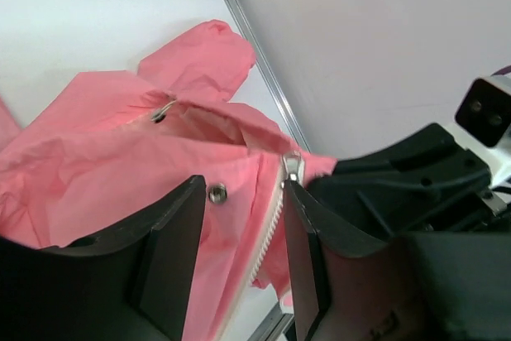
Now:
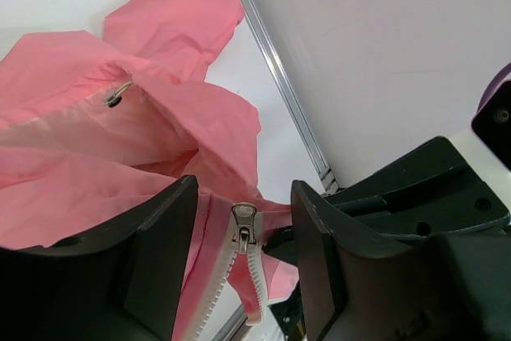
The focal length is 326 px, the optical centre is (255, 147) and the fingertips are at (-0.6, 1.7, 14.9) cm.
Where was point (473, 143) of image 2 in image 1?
[458, 130]
